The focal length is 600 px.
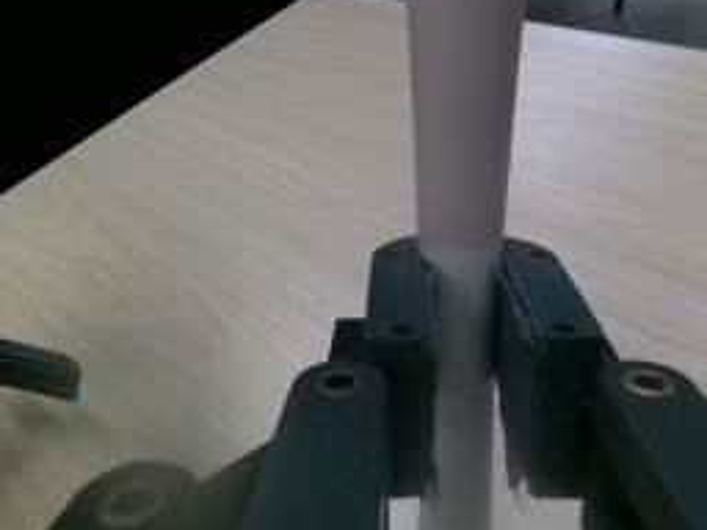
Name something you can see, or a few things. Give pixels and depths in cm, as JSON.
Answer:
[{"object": "light wooden table", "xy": [238, 180], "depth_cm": 43.0}, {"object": "wooden spoon", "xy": [462, 97], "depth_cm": 7.8}]

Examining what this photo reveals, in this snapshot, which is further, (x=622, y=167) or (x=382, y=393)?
(x=622, y=167)

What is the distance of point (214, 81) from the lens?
21.50 inches

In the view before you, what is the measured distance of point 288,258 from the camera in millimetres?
360

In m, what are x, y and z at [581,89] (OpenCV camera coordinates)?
(0.156, -0.120, 0.395)

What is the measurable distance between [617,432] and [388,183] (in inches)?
12.79

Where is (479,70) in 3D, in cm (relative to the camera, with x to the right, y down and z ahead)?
(1.6, -2.5, 7.5)

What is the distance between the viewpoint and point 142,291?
37.6 cm

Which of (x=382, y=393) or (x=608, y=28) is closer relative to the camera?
(x=382, y=393)

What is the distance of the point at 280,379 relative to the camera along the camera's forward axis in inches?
11.84

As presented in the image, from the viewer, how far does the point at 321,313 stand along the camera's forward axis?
0.323 metres

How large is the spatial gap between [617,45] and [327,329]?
0.987ft

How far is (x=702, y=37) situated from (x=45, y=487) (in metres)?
1.788

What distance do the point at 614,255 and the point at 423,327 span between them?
251mm

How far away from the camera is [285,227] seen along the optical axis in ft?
1.243

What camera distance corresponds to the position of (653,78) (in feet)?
1.255

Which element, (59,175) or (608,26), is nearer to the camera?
(59,175)

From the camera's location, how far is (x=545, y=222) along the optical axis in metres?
0.323
